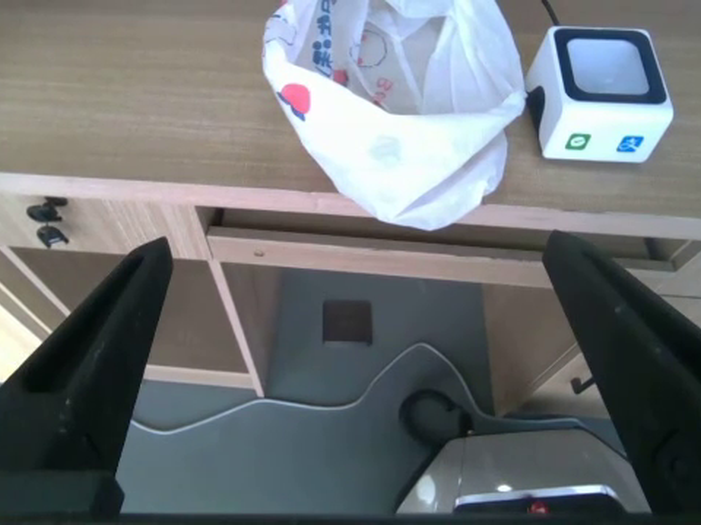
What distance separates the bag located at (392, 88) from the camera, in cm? About 50.7 centimeters.
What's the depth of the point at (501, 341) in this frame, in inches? Roughly 40.4 inches.
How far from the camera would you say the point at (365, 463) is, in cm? Roughly 97.3 centimeters.
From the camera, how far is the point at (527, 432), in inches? About 41.0 inches from the camera.
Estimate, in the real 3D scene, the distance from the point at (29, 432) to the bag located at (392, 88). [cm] Somewhere around 49.2 centimeters.
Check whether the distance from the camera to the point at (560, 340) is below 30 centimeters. no
